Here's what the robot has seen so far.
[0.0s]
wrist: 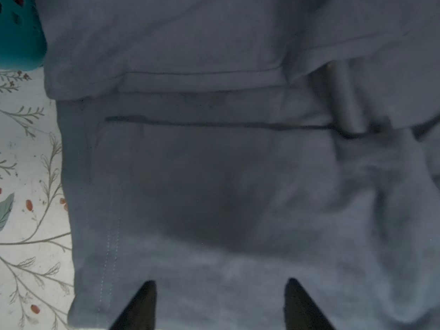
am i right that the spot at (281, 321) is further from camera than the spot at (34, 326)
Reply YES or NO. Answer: NO.
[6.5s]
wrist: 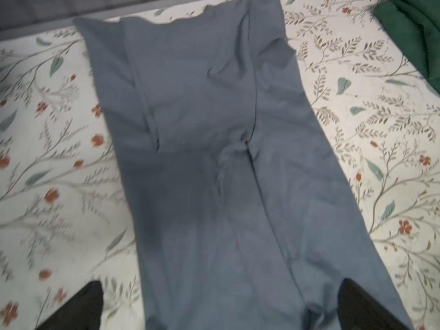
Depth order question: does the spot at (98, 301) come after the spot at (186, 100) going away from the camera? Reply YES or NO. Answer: NO.
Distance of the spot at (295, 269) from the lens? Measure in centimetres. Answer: 24.5
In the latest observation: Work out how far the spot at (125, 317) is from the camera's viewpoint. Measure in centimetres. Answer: 22.9
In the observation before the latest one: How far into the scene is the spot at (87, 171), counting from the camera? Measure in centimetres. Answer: 16.3
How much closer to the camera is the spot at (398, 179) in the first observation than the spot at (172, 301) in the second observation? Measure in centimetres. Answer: 11.2
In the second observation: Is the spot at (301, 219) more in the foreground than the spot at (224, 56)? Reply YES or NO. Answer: YES.
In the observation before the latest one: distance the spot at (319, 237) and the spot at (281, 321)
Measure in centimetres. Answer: 5.3
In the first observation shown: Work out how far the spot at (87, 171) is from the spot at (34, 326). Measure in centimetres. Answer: 11.8
